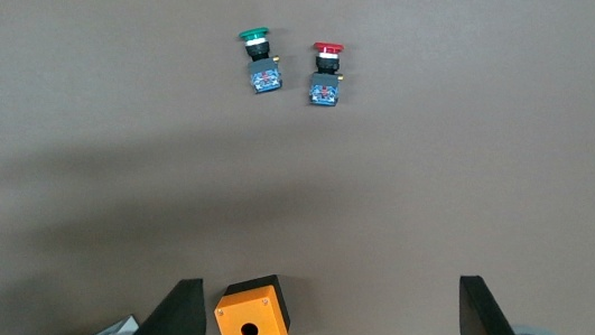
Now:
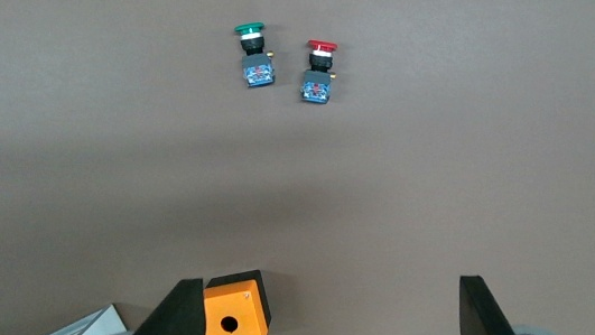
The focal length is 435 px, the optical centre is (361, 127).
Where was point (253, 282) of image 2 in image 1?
[271, 288]
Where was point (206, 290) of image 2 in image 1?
[225, 298]
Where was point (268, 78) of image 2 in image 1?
[275, 83]
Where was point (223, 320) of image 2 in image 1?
[243, 327]
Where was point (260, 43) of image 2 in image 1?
[265, 48]
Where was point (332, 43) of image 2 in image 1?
[338, 44]
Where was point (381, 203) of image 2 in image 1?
[394, 202]
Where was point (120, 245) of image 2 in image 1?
[136, 257]
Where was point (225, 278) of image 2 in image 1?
[242, 284]
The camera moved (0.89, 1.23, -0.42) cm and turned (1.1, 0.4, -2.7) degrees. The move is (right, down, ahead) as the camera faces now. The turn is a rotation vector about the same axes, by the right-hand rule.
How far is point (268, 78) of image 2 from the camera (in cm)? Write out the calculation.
In image 1: (275, 83)
Lens distortion: small
Corrected for the turn = (275, 83) rotated by (-1.1, -0.4, 2.7) degrees = (274, 87)
Disparity in y = 87 - 78 = 9 px, too small to triangulate
Estimated depth ~ 55.0 cm
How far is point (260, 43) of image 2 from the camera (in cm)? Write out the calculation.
In image 1: (265, 48)
Lens distortion: small
Corrected for the turn = (265, 48) rotated by (-1.1, -0.4, 2.7) degrees = (266, 52)
Disparity in y = 52 - 43 = 9 px, too small to triangulate
Estimated depth ~ 55.1 cm
